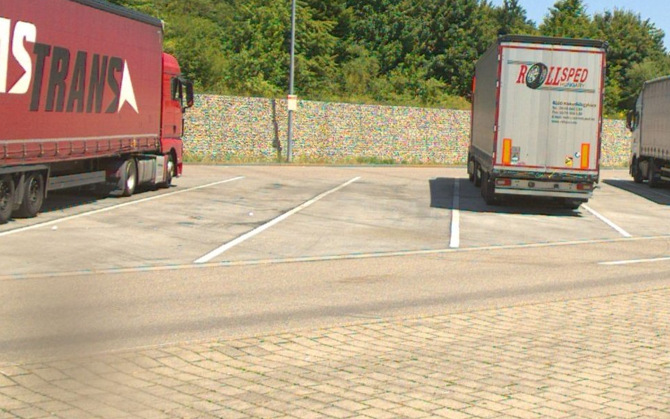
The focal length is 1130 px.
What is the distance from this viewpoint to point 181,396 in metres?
6.52

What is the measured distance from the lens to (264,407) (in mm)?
6379

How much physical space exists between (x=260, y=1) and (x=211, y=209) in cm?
3073

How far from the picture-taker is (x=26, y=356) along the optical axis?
8433mm

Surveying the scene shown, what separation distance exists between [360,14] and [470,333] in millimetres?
49205

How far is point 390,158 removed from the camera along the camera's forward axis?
5178cm

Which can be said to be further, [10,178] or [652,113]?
[652,113]

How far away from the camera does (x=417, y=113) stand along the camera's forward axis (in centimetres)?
5418

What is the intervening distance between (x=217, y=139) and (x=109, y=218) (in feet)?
84.3

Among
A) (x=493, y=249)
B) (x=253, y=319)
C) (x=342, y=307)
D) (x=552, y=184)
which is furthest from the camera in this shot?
(x=552, y=184)

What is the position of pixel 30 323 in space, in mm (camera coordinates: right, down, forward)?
(-2584, 919, 10143)

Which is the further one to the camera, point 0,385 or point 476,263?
point 476,263

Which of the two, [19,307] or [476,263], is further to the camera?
[476,263]

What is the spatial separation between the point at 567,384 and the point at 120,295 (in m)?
6.35

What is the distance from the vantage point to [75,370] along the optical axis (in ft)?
23.8

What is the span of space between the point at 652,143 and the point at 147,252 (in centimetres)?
2918

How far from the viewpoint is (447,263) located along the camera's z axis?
1586 centimetres

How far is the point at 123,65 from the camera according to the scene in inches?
1005

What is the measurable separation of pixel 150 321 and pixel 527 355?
3.72 meters

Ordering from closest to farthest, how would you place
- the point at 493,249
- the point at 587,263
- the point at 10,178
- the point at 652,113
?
the point at 587,263
the point at 493,249
the point at 10,178
the point at 652,113

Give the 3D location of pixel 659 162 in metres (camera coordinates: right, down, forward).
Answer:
(12.20, -1.67, 41.54)

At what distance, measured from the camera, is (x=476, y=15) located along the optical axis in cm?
6229

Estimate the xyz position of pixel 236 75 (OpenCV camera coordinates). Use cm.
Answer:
(-428, -565, 5062)
